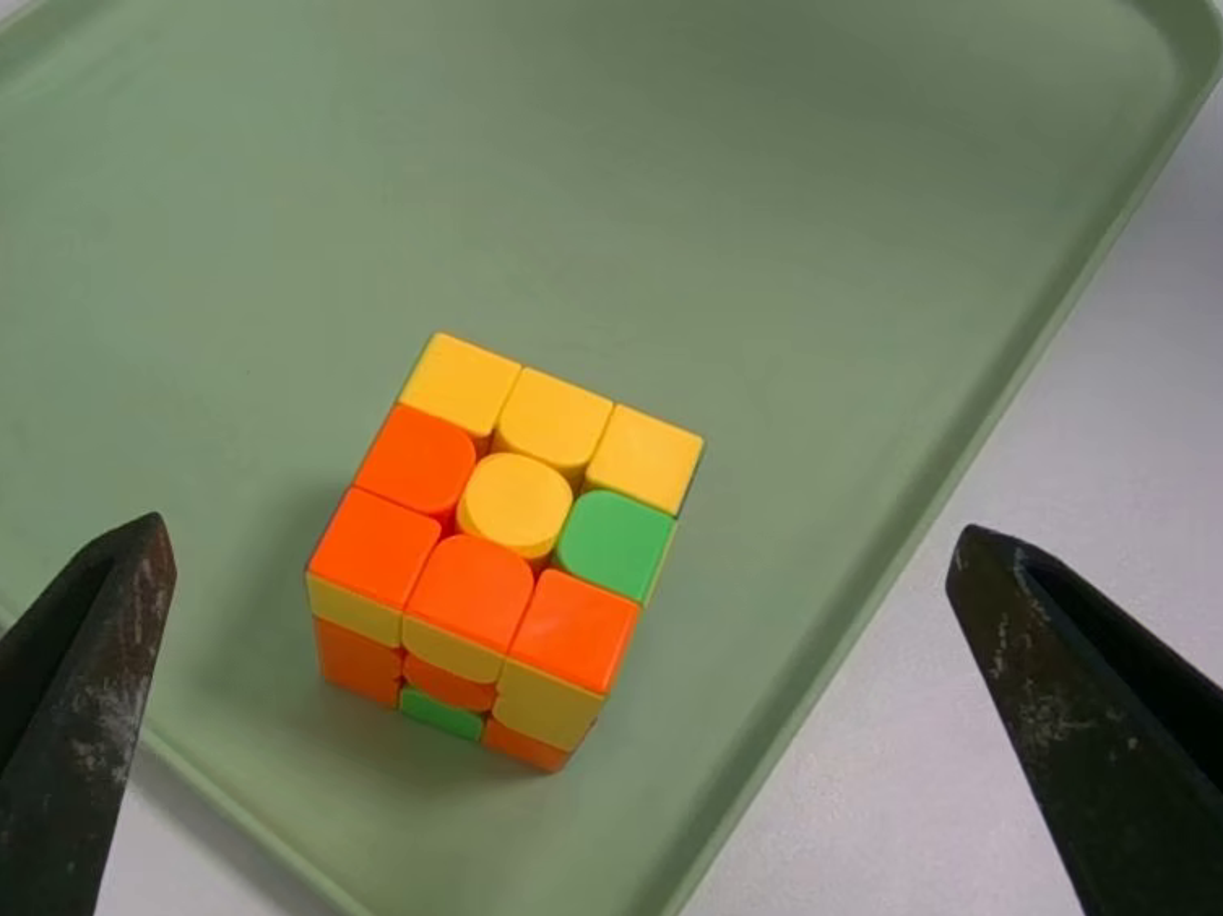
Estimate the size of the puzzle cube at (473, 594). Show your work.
Physical size ≈ 7.4 cm
Endpoints: (421, 722), (561, 381)
Apparent size = √((561 - 421)² + (722 - 381)²) = 369 px
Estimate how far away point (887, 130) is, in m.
0.30
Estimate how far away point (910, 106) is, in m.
0.31
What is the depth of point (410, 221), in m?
0.28
